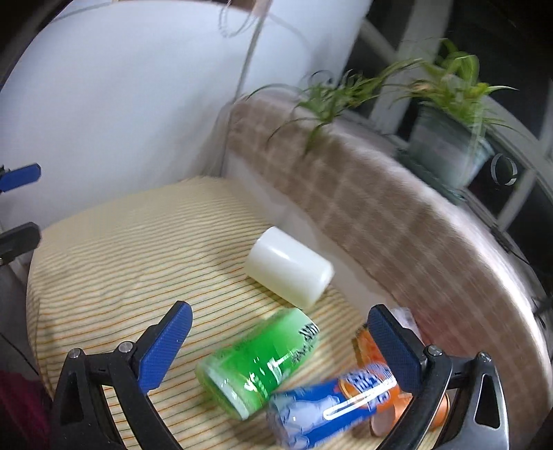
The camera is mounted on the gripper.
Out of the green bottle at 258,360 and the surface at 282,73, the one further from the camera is the surface at 282,73.
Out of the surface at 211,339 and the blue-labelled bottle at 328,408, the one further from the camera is the surface at 211,339.
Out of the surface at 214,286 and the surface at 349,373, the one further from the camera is the surface at 214,286.
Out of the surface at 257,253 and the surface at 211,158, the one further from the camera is the surface at 211,158.
